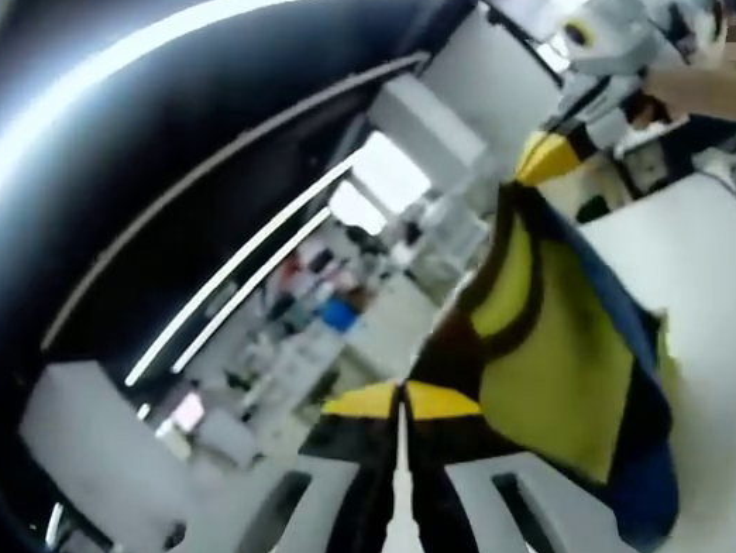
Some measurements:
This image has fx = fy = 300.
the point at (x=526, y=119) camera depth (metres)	4.02
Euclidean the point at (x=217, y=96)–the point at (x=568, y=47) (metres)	2.86
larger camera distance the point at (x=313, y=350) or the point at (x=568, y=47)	point at (x=313, y=350)
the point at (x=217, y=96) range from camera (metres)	2.10
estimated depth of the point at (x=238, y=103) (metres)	2.40
